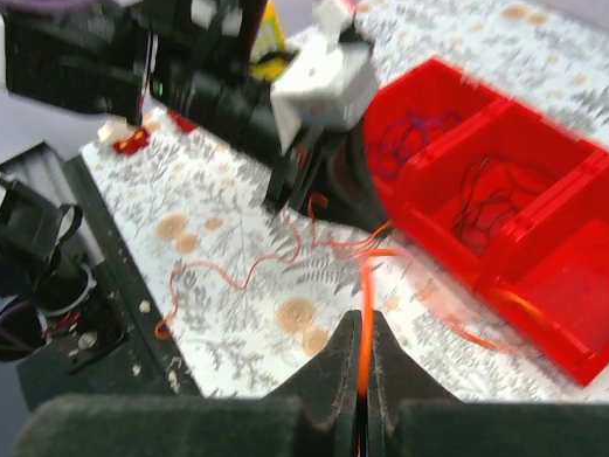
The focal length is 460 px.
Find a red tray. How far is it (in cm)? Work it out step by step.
Location: (563, 235)
Edges: (479, 296), (604, 150)
Size in pixels = sqrt((604 - 479)^2 + (296 - 150)^2) = 192 px
Actual size ≈ 17.9 cm
Depth = focal length * actual size / size in pixels = 460 * 17.9 / 192 = 42.9 cm
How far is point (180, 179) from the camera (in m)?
0.609
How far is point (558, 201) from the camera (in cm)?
40.1
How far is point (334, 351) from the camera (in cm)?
10.4
